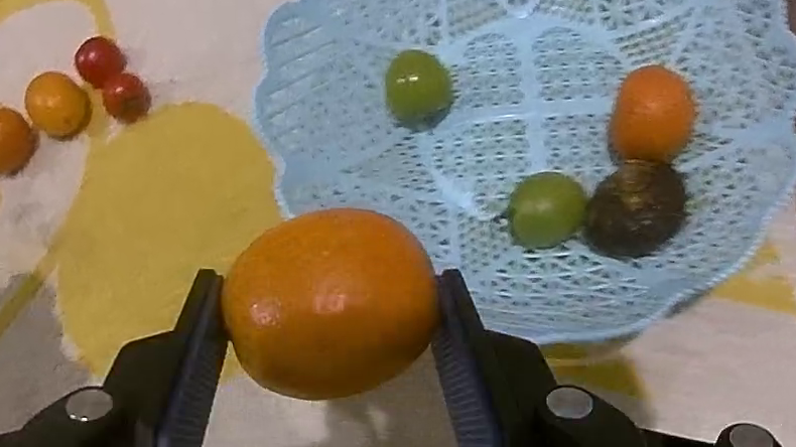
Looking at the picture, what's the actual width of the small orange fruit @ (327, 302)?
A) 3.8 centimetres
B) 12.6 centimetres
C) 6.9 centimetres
A) 3.8 centimetres
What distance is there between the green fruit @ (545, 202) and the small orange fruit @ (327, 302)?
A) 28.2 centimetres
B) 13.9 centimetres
B) 13.9 centimetres
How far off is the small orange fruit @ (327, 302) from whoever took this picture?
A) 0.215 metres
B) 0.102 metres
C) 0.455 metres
B) 0.102 metres
